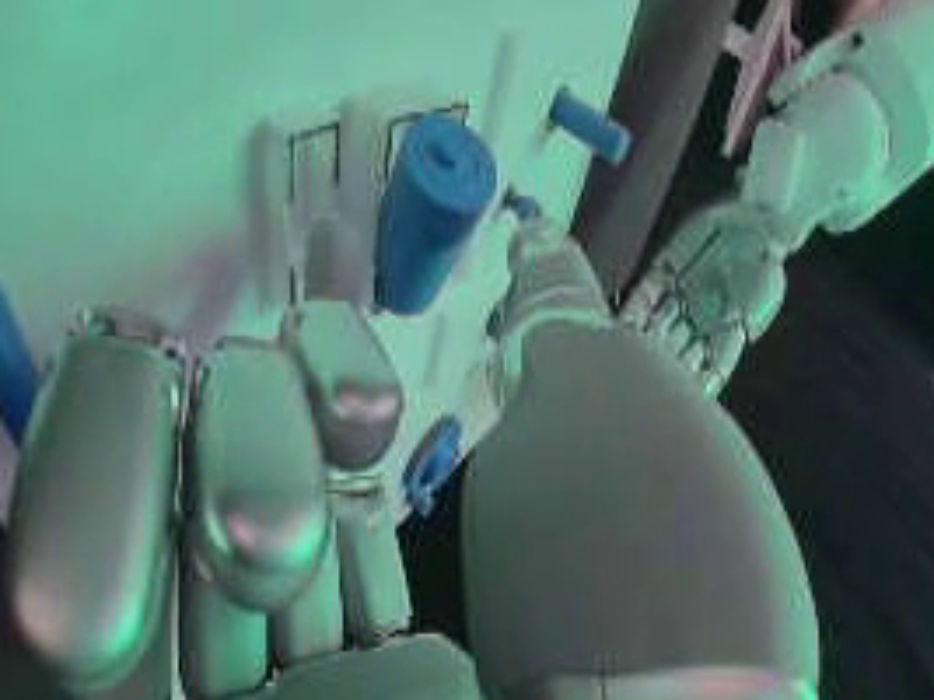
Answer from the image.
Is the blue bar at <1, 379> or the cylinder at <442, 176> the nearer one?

the blue bar

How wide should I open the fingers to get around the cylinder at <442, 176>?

about 0.031 meters

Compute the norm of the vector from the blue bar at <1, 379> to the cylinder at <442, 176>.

about 0.130 meters

